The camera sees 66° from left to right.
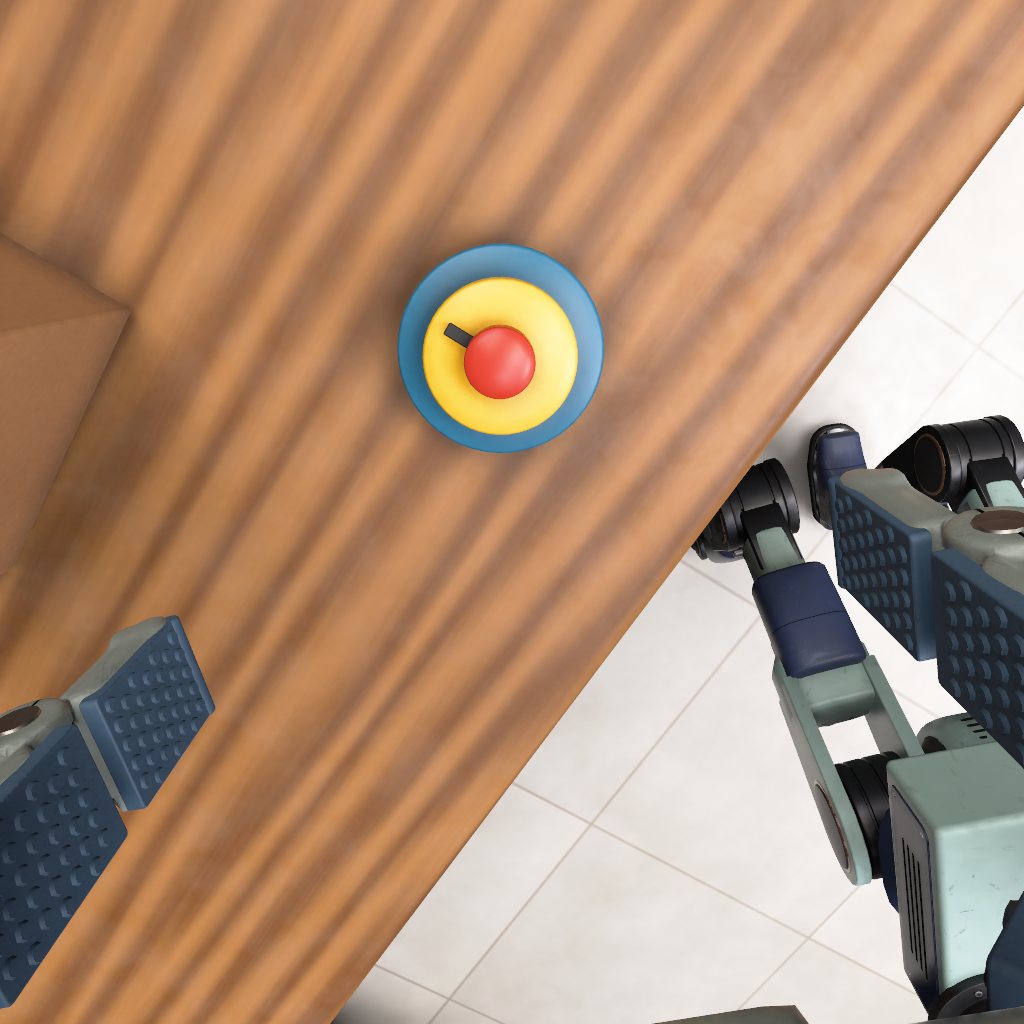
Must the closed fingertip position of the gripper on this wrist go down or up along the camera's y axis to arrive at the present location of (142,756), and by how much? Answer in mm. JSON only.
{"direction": "down", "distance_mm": 28}

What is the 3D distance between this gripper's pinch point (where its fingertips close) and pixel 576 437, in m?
0.40

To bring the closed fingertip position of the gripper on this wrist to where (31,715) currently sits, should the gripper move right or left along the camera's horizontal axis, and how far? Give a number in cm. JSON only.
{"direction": "left", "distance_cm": 8.1}

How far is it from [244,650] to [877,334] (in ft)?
3.94

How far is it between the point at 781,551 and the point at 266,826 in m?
0.62

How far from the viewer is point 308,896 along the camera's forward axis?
691 mm

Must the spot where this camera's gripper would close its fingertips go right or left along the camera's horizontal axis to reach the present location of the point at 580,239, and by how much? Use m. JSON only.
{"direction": "right", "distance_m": 0.046}

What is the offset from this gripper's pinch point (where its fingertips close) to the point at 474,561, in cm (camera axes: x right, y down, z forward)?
(-2.6, 1.8, 41.8)

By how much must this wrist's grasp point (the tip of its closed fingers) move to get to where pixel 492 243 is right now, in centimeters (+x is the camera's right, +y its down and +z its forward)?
(-1.1, -18.9, 33.4)

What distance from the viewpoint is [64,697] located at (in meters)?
0.14

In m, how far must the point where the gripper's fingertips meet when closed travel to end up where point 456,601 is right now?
0.43

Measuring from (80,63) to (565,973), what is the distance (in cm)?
195.9

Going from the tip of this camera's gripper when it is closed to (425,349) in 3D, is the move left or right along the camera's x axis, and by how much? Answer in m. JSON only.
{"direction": "left", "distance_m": 0.050}

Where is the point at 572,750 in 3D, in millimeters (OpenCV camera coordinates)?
(126, 495, 1646)

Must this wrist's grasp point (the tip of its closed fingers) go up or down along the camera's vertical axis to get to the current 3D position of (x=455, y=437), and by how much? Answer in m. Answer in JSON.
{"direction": "up", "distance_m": 0.067}

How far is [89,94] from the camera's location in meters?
0.48

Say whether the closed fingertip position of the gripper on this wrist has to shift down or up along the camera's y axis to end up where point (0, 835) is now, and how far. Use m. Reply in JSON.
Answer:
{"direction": "down", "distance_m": 0.028}

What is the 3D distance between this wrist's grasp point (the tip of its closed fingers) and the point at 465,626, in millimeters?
442

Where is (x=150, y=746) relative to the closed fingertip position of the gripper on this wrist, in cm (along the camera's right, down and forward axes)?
(-6.8, 2.7, -1.7)

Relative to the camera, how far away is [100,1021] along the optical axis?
2.426 feet
